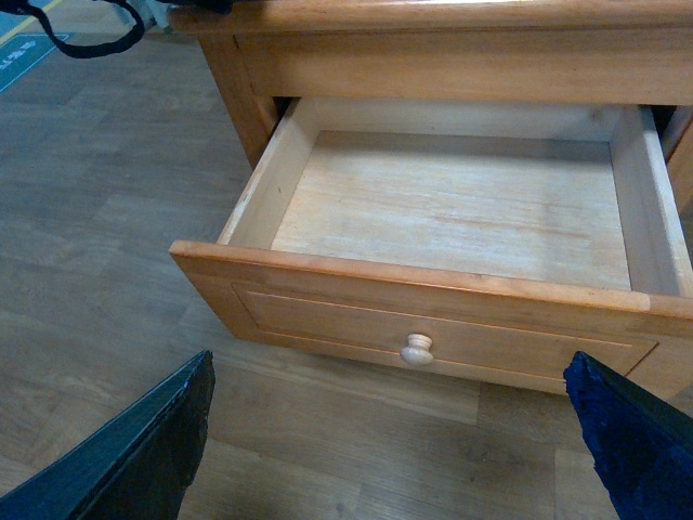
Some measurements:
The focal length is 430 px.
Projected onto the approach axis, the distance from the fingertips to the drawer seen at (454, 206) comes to 0.325 meters.
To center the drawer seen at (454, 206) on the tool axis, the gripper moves 0.097 meters right and 0.094 meters down.
